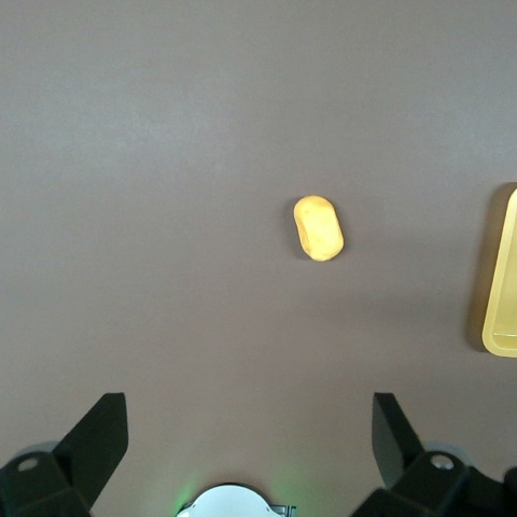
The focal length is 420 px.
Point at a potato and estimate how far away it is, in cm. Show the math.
Position in the image: (318, 228)
Edges: (310, 195), (327, 261)
Span in pixels = √((327 − 310)² + (261 − 195)²) = 68 px
Physical span ≈ 9.3 cm
Distance = focal length × physical span ÷ span in pixels = 420 × 9.3 ÷ 68 = 57.4 cm
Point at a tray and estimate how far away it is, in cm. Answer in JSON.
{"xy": [493, 304], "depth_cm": 60.5}
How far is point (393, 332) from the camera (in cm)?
63.7
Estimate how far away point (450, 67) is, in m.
0.56
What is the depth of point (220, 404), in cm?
66.7
